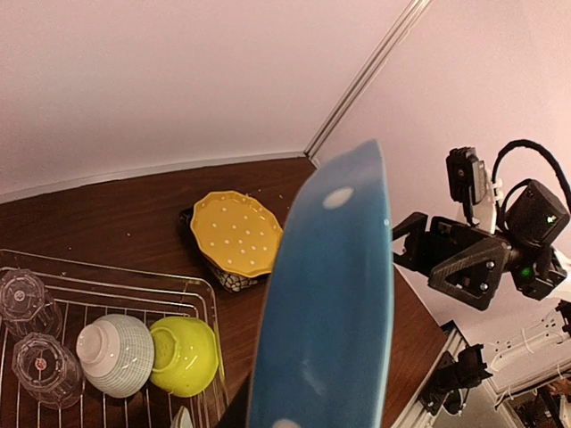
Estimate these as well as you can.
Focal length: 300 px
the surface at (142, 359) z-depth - 12in.
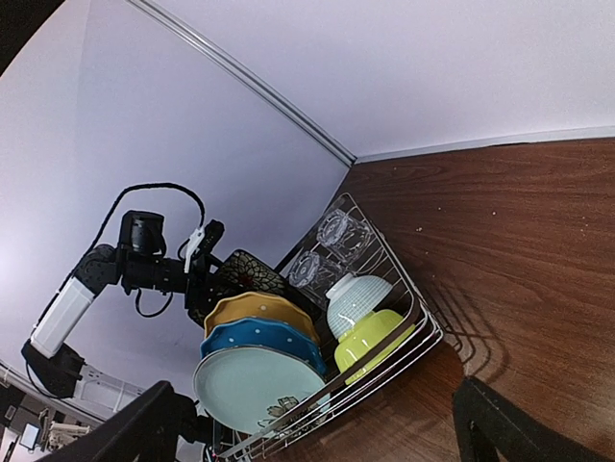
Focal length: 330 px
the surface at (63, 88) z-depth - 23in.
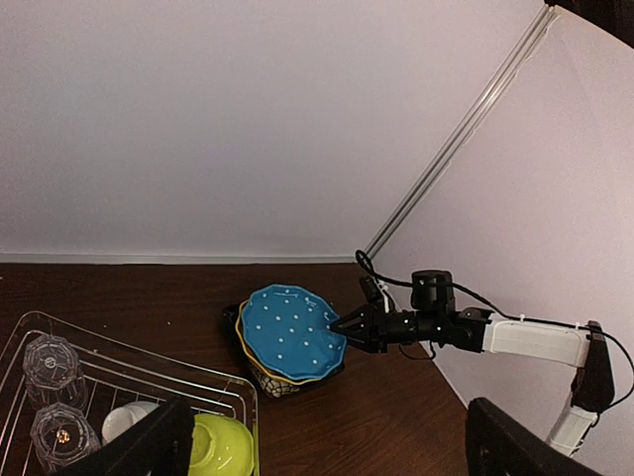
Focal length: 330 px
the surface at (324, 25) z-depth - 18in.
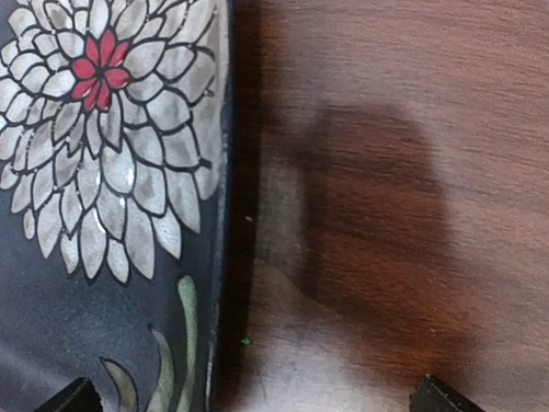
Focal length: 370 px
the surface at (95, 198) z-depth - 5in.
